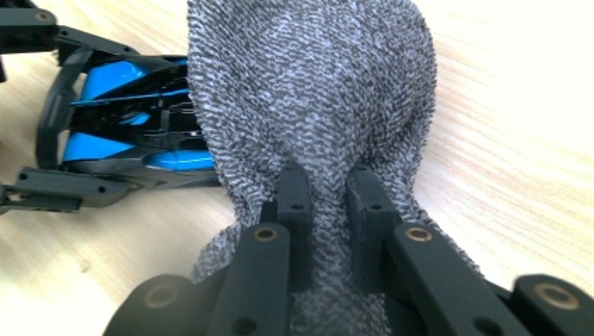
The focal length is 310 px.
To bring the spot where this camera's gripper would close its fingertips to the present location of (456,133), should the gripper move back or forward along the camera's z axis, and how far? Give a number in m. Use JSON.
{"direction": "forward", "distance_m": 0.031}

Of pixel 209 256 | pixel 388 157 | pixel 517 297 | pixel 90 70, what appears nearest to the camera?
pixel 517 297

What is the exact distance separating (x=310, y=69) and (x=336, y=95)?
1.3 centimetres

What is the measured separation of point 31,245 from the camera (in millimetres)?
151

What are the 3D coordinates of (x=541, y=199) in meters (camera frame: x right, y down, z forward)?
(0.104, 0.014, 0.128)

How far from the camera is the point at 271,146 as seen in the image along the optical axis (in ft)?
0.326

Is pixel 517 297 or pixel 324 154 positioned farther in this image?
pixel 324 154

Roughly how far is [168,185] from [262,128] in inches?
2.81

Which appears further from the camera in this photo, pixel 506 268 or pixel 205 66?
pixel 506 268

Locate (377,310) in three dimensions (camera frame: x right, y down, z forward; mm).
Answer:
(22, 38, 82)

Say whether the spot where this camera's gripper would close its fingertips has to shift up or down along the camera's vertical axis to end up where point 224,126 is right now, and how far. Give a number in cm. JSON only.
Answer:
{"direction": "up", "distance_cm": 1.9}

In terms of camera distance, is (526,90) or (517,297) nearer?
(517,297)

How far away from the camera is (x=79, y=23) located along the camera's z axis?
206 millimetres

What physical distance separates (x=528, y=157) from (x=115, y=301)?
196 millimetres

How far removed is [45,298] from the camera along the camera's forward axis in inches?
5.53

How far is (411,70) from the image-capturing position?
10.6 centimetres

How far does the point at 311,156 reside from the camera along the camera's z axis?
0.308 ft

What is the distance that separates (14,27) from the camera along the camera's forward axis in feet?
0.465

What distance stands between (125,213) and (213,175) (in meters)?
0.055

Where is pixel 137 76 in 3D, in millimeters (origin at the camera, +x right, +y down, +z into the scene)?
(-76, -44, 146)

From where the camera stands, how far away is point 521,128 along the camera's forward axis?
141 mm

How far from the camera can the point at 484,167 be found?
0.136 metres

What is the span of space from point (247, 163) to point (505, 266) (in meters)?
0.110

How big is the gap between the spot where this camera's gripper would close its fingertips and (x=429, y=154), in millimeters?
62

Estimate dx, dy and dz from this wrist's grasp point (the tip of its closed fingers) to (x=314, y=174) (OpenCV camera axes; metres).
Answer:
(-0.003, -0.004, -0.018)

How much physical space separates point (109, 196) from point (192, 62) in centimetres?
7.9

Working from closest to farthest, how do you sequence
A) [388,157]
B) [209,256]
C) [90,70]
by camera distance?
[209,256], [388,157], [90,70]
